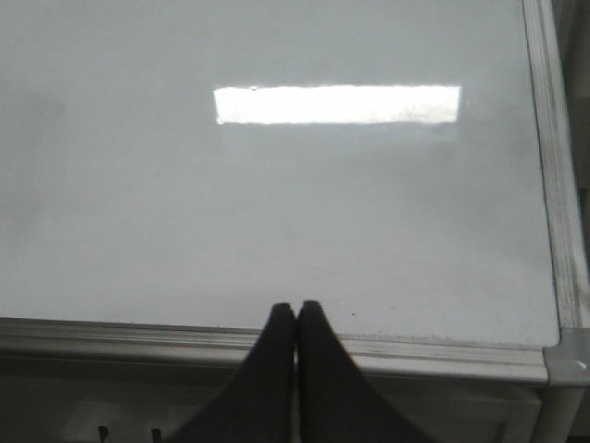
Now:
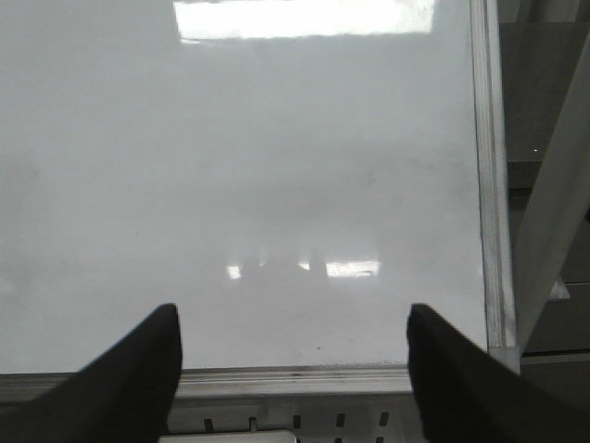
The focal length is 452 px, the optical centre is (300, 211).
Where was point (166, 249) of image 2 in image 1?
[187, 193]
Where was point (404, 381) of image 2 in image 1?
[456, 362]
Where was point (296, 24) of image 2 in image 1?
out of view
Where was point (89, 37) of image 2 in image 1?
out of view
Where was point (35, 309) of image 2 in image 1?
[35, 247]
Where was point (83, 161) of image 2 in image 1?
[111, 99]
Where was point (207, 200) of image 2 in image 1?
[236, 145]
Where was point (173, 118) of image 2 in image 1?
[209, 62]
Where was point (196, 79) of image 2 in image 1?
[236, 28]
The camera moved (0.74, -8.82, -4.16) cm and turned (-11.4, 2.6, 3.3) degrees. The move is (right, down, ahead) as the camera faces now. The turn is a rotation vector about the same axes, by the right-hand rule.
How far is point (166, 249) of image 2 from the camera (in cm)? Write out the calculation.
In image 1: (187, 193)
Lens distortion: small
Corrected for the turn = (187, 193) rotated by (11.4, -2.6, -3.3) degrees = (158, 108)
Disparity in y = 108 - 249 = -141 px
Pixels from centre = 108 - 211 = -103 px
Depth = (focal length * move down - pixels from centre * move ahead) / disparity = (452 * (-8.82) - (-103) * (-4.16)) / (-141) = (-3986.64 - 428.48) / (-141) = -4415.12 / (-141) = 31.3 cm
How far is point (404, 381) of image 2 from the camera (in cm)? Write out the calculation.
In image 1: (456, 362)
Lens distortion: small
Corrected for the turn = (456, 362) rotated by (11.4, -2.6, -3.3) degrees = (433, 258)
Disparity in y = 258 - 381 = -123 px
Pixels from centre = 258 - 211 = 47 px
Depth = (focal length * move down - pixels from centre * move ahead) / disparity = (452 * (-8.82) - 47 * (-4.16)) / (-123) = (-3986.64 - (-195.52)) / (-123) = -3791.12 / (-123) = 30.8 cm
